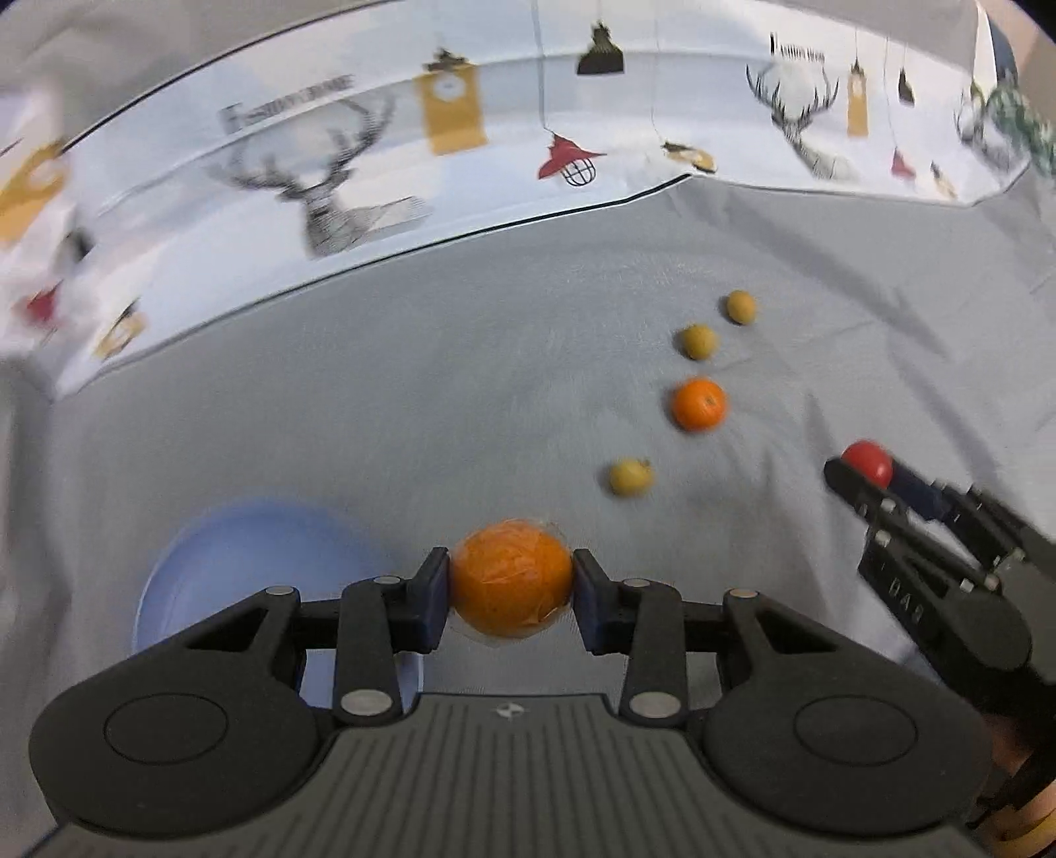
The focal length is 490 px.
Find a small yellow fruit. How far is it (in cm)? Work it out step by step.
Pixel: (631, 475)
Edge pixels: (606, 477), (653, 477)
Size in the image = 653 - 606 = 47 px
True size ~ 2.9 cm
Depth = focal length * true size / size in the image = 490 * 2.9 / 47 = 30.2 cm
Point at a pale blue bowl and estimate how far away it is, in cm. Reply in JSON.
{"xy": [217, 560], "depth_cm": 25.4}
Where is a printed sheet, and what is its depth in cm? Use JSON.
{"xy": [461, 165], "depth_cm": 42.0}
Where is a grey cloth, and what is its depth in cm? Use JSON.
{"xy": [409, 396], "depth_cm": 32.0}
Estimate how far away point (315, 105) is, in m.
0.343
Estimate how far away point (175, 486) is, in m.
0.284
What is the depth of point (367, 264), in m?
0.373
